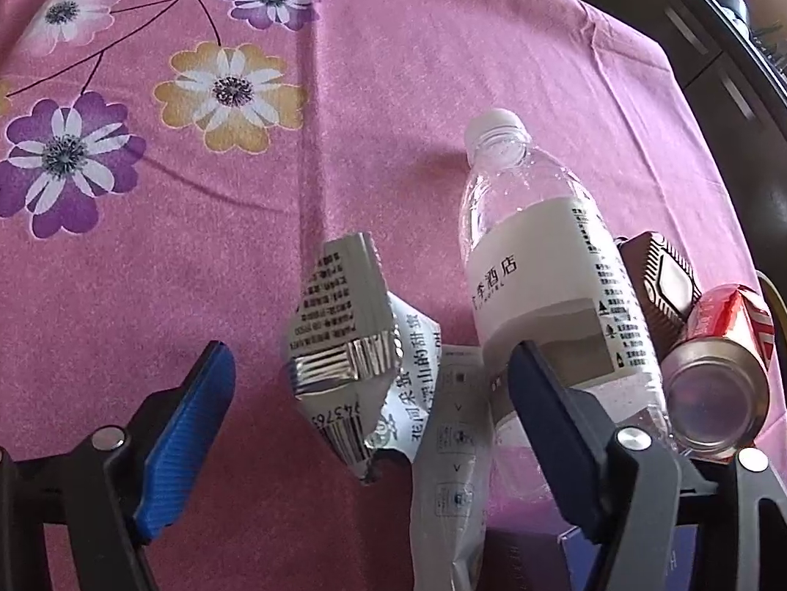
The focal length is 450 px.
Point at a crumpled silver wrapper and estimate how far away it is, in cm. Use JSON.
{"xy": [353, 349], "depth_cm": 9.7}
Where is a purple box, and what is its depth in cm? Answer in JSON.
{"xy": [537, 576], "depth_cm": 10.6}
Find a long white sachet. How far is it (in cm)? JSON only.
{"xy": [449, 495], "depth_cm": 12.5}
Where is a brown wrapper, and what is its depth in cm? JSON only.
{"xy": [661, 283], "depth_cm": 20.7}
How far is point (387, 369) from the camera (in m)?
0.09
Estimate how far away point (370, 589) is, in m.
0.12
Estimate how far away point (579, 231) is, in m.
0.13
